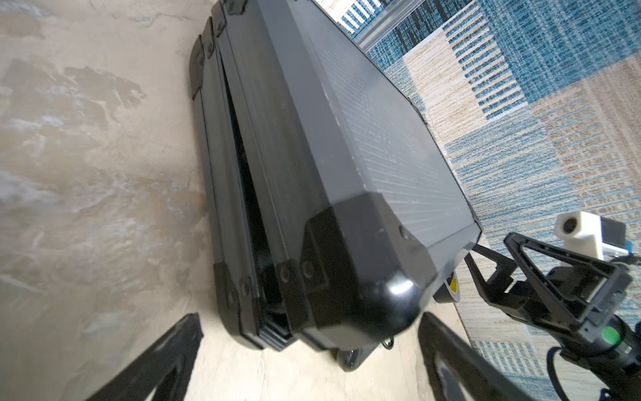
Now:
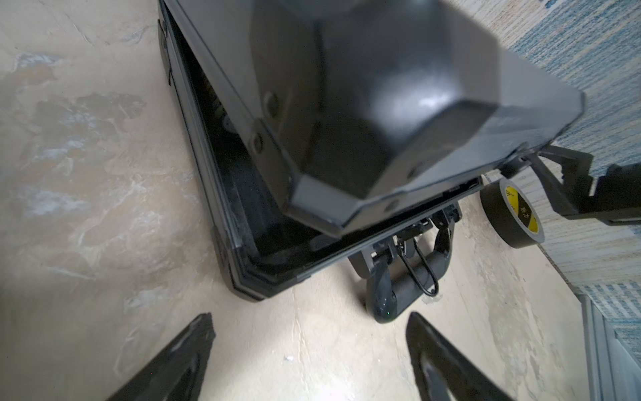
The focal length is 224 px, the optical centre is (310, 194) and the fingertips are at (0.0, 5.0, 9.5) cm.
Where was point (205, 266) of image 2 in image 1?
[179, 291]
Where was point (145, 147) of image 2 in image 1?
[135, 144]
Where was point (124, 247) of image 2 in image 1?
[91, 257]
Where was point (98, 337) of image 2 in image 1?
[38, 368]
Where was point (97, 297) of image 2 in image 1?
[45, 316]
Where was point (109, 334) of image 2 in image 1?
[52, 365]
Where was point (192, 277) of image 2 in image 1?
[163, 302]
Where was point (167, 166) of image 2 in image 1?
[156, 171]
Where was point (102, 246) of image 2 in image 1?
[63, 252]
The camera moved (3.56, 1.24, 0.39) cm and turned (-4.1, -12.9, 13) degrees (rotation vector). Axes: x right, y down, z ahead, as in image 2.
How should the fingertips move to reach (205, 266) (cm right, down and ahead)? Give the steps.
Match in image 1: (179, 291)
Lens distortion: small
With the camera's turn undone = (179, 291) rotated by (4.1, 12.9, -13) degrees = (262, 284)
Shift in x = 262 - 205 = 57 px
Pixels from centre = 262 - 310 = -48 px
Depth = (focal length * move right - pixels from centre * move ahead) / shift = (224 * 3.56 - (-48) * 0.39) / 57 = (797.44 - (-18.72)) / 57 = 816.16 / 57 = 14.3 cm
Right of the camera ~ -6.7 cm
Down from the camera ~ 4.3 cm
Offset = (right, down, depth) - fingertips = (-6.7, 4.3, 14.3) - (0.0, 5.0, 9.5) = (-6.7, -0.7, 4.8) cm
Between the fingers? no
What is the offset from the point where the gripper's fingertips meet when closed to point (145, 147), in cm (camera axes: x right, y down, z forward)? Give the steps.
Match in image 1: (135, 144)
Lens distortion: small
With the camera's turn undone = (135, 144) rotated by (4.1, 12.9, -13) degrees = (196, 166)
Shift in x = 196 - 145 = 51 px
Pixels from centre = 196 - 310 = -114 px
Depth = (focal length * move right - pixels from centre * move ahead) / shift = (224 * 3.56 - (-114) * 0.39) / 51 = (797.44 - (-44.46)) / 51 = 841.9 / 51 = 16.5 cm
Right of the camera ~ -12.2 cm
Down from the camera ~ -3.3 cm
Offset = (right, down, depth) - fingertips = (-12.2, -3.3, 16.5) - (0.0, 5.0, 9.5) = (-12.2, -8.3, 7.0) cm
Between the fingers? no
